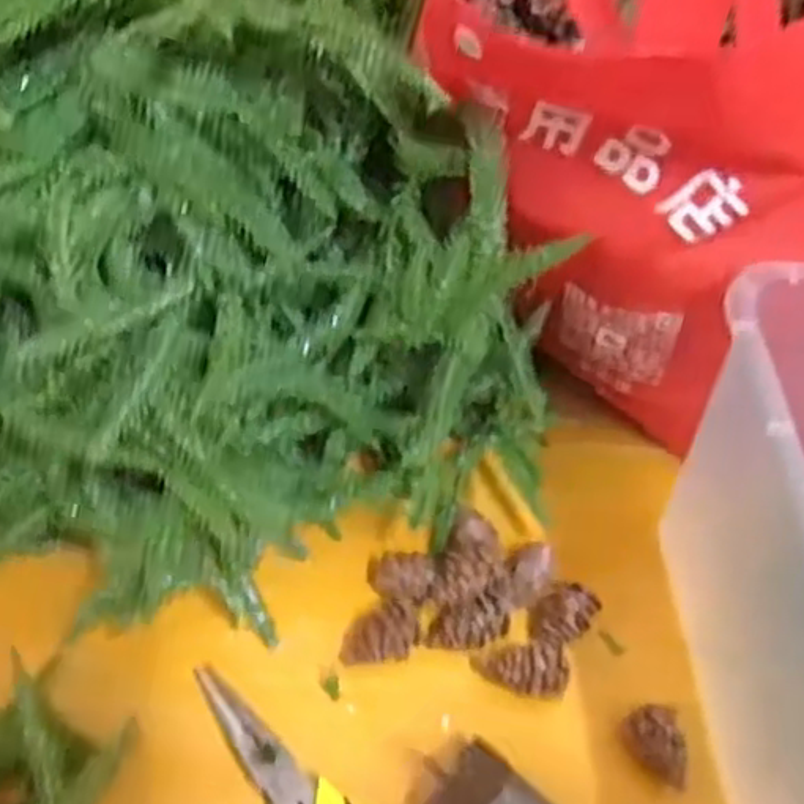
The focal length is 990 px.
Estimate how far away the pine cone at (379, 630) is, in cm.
42.8
